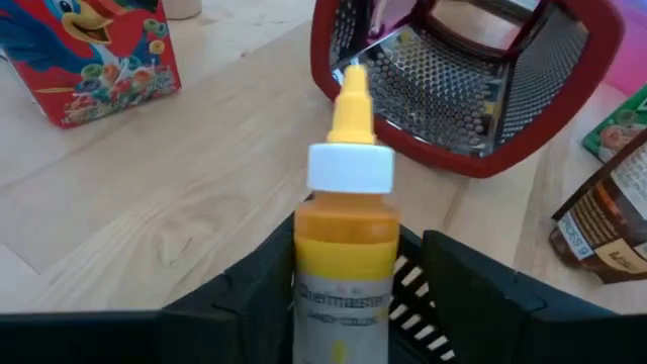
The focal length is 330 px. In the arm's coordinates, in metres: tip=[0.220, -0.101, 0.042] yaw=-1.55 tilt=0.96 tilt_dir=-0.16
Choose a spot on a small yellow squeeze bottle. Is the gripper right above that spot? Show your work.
Small yellow squeeze bottle: at (342, 243)
Where the gripper would land: (356, 241)
Gap right in the image ~ -0.010 m
Gap up in the image ~ -0.009 m
Image right, in the arm's axes = (cos(yaw), sin(yaw)) = (cos(-1.55), sin(-1.55)) = (0.021, -1.000)
Image up, in the arm's axes = (-sin(yaw), cos(yaw)) = (1.000, 0.021)
Move = gap right * image right + gap up * image up = -0.010 * (0.021, -1.000) + (-0.009) * (1.000, 0.021) = (-0.009, 0.010) m
New position = tip + move = (0.220, -0.101) + (-0.009, 0.010) = (0.211, -0.091) m
Distance to move = sqrt((-0.009)**2 + 0.010**2) = 0.013 m
Lined up (within 0.02 m)? 0.013 < 0.02, so yes
